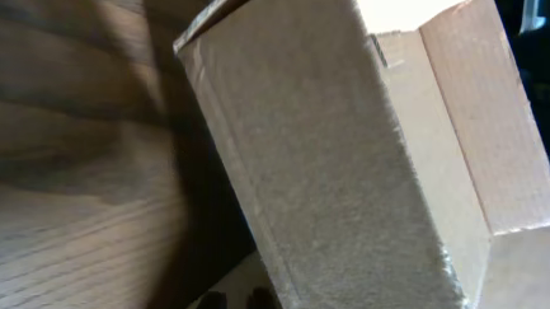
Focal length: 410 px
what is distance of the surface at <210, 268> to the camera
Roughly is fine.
17 cm
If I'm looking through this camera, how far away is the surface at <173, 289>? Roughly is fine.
15 cm
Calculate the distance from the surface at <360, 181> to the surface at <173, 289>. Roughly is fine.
10 cm
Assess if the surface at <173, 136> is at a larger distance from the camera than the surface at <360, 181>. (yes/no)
yes
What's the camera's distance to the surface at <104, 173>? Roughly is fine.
10 cm
